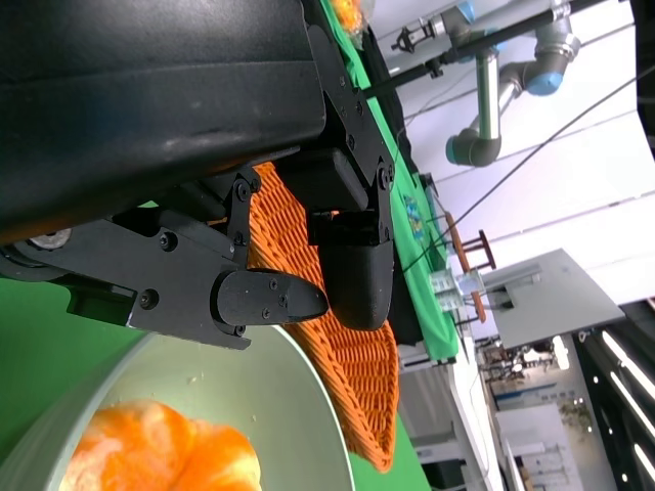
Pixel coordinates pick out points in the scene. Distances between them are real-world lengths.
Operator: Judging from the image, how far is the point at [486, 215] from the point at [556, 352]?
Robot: Around 4.29 m
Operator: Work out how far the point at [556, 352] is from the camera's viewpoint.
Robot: Around 5.32 m
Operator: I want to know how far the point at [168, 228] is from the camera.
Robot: Around 0.10 m
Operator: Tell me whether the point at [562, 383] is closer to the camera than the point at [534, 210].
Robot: Nope
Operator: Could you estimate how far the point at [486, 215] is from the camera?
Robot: Around 2.01 m
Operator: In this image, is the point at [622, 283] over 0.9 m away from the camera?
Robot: Yep
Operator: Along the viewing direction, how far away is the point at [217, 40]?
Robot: Around 0.08 m
